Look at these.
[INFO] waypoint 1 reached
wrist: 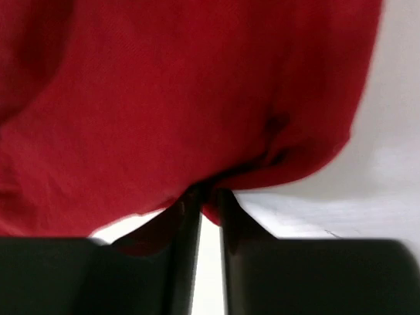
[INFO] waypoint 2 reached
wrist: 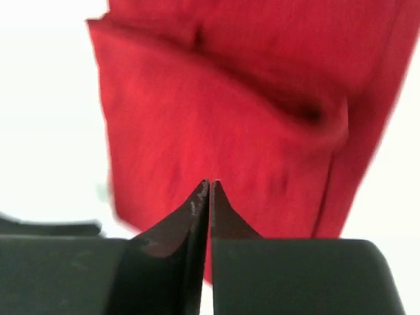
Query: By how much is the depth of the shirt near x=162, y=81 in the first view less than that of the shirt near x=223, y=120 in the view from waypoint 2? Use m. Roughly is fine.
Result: 0.11 meters.
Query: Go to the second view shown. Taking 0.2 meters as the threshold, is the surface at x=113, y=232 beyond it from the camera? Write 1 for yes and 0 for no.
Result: 1
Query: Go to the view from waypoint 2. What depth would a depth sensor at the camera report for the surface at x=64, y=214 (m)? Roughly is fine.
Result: 0.46 meters.
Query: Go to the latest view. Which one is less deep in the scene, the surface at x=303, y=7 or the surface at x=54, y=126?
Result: The surface at x=303, y=7.
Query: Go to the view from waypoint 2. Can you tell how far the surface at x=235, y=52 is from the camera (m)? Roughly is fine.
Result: 0.21 meters.
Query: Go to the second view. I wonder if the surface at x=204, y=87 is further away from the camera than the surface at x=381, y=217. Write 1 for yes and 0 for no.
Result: 1
